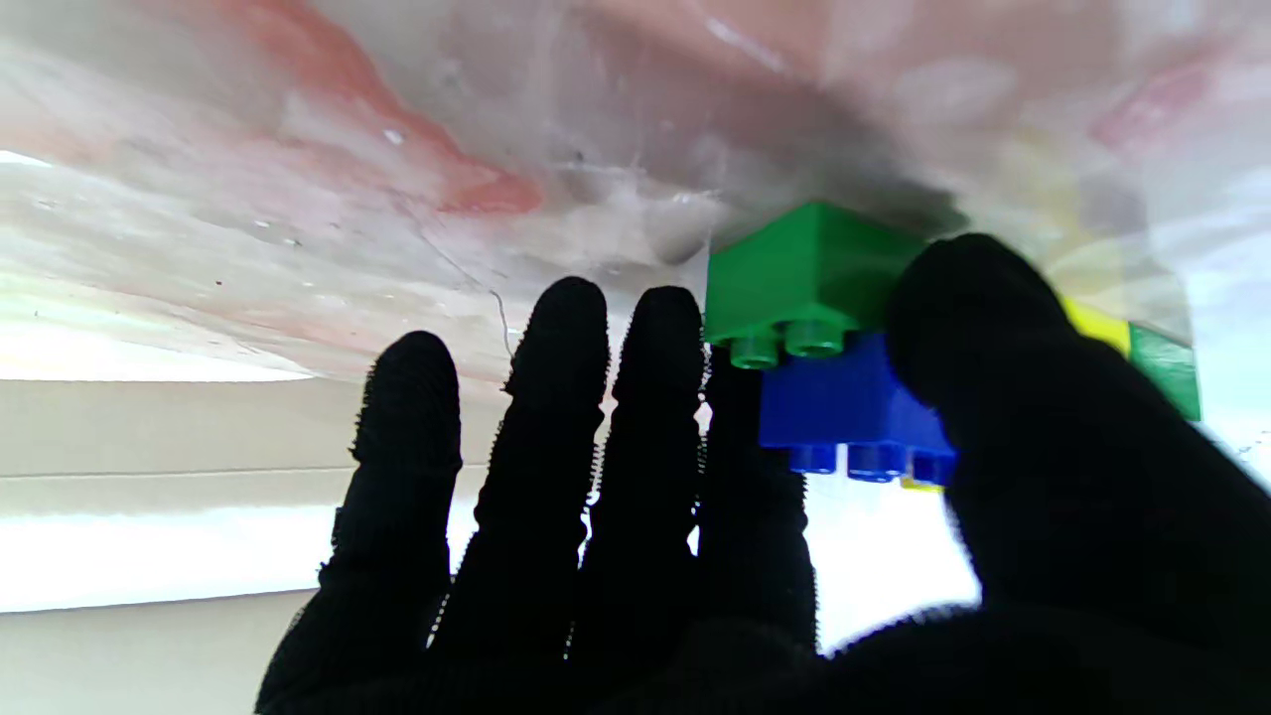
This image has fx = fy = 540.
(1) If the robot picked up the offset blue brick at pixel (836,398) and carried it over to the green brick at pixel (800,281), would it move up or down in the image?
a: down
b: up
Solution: b
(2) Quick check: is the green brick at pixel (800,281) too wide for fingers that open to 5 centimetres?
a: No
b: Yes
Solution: a
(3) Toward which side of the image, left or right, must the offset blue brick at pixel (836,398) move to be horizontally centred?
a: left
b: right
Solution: a
